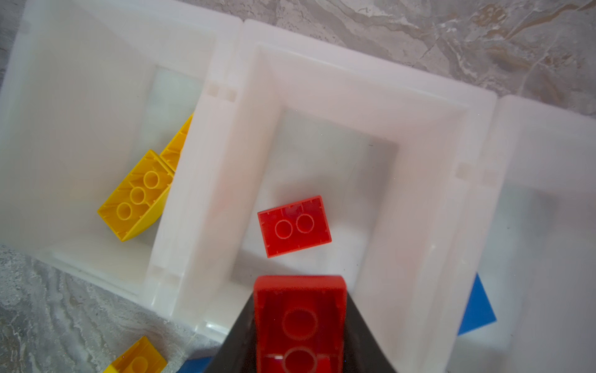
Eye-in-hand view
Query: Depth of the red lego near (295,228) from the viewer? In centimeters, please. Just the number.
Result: 15.3
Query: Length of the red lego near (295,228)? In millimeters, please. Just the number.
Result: 48
